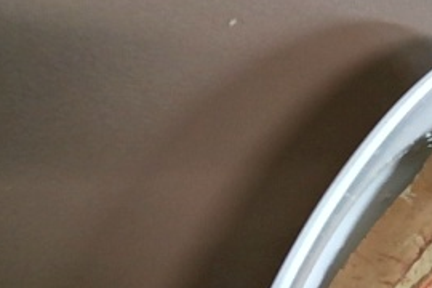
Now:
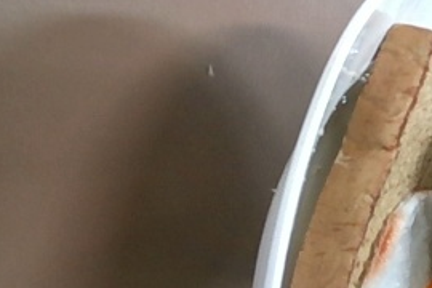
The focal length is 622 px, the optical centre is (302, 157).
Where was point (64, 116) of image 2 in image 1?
[318, 79]
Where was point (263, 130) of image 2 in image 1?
out of view
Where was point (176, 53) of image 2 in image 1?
[424, 39]
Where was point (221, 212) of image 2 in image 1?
hidden
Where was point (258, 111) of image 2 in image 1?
out of view
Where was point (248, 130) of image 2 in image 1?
out of view
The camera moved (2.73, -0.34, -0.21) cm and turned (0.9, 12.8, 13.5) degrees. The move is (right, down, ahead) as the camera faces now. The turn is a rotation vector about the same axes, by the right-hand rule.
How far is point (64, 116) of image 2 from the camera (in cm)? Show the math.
In image 1: (318, 79)
Lens distortion: small
Without the rotation = (318, 79) rotated by (-0.9, -12.8, -13.5) degrees = (161, 102)
Shift in x = 161 - 64 = 97 px
Pixels from centre = 161 - 302 = -141 px
Depth = (focal length × move right - pixels from centre × move ahead) / shift = (622 × 2.73 - (-141) × (-0.21)) / 97 = (1698.06 - 29.61) / 97 = 1668.45 / 97 = 17.2 cm
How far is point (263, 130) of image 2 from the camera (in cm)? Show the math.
In image 1: out of view, so can't triangulate
Depth ≈ 26.8 cm
